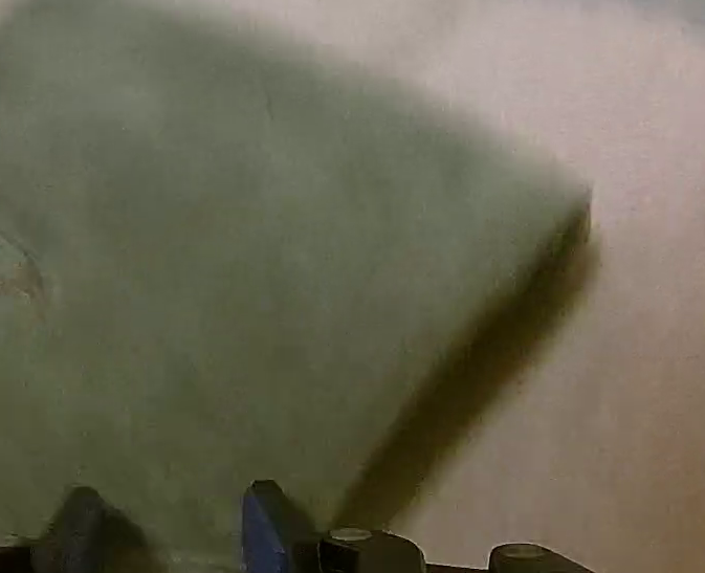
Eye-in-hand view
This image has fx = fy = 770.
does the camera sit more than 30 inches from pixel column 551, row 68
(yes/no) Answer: no
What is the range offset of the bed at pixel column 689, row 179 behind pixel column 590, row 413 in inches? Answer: about 1.9 inches
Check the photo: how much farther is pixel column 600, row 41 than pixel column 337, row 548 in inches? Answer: about 7.5 inches
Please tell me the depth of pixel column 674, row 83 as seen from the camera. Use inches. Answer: about 10.6 inches
